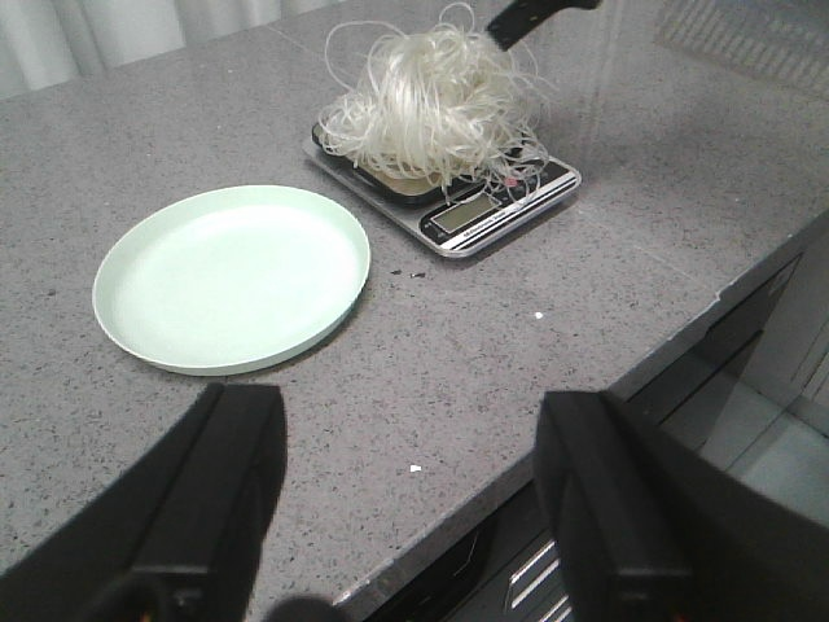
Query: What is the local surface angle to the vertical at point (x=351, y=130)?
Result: 24 degrees
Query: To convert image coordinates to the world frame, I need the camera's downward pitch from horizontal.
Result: 46 degrees
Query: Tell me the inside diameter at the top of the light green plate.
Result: 0.175 m
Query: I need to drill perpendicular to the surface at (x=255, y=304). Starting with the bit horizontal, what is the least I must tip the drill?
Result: 89 degrees
